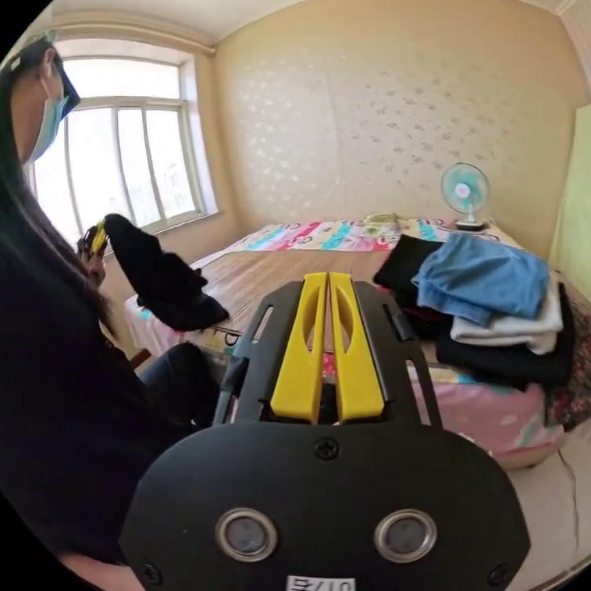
Of the point at (198, 180) and the point at (155, 208), the camera is closer to the point at (155, 208).
From the lens, the point at (229, 243) is about 7.7 feet away.
A string stretched from the point at (155, 202) to the point at (198, 180) would measure 1.8 feet.
Of the point at (155, 202) and the point at (208, 224), the one in front from the camera's view is the point at (155, 202).
From where the picture was taken, the point at (439, 190) is about 4.5 feet away.
The camera sees the point at (155, 325) at a depth of 2.9 feet.
